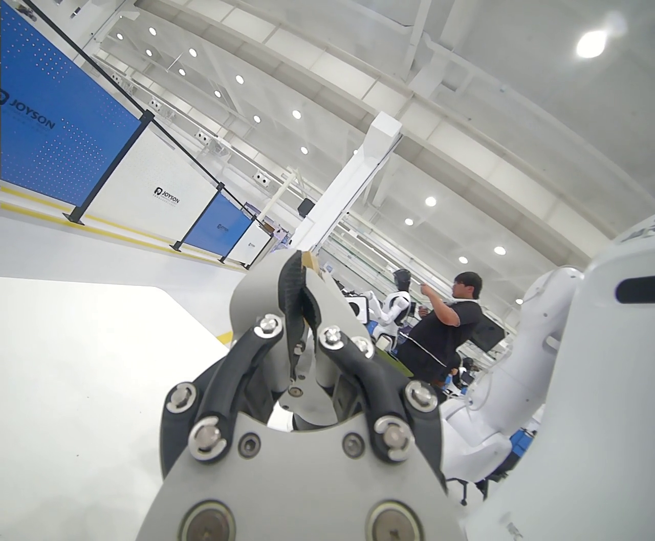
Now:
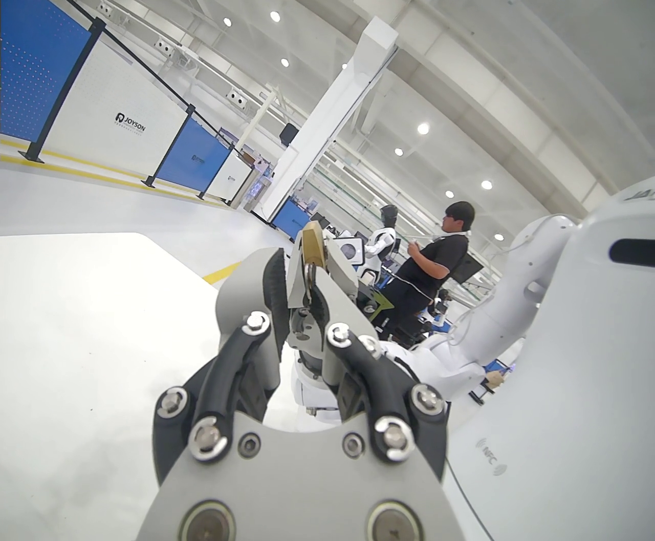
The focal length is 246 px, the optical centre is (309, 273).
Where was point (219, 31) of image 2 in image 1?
[250, 126]
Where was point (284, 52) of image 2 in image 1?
[303, 142]
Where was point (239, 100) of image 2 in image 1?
[264, 180]
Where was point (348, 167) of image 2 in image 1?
[361, 235]
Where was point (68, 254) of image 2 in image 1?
[89, 301]
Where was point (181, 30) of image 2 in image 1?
[218, 124]
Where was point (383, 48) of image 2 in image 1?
[389, 136]
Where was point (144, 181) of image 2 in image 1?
[172, 245]
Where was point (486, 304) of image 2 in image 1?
[505, 361]
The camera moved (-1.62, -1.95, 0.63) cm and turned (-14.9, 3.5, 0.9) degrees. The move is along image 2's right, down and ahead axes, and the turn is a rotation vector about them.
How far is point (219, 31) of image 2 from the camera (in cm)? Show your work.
Same point in image 1: (250, 126)
Lens distortion: too large to triangulate
Depth ~ 647.2 cm
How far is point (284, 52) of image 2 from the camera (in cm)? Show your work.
Same point in image 1: (303, 142)
Lens distortion: too large to triangulate
Depth ~ 648.3 cm
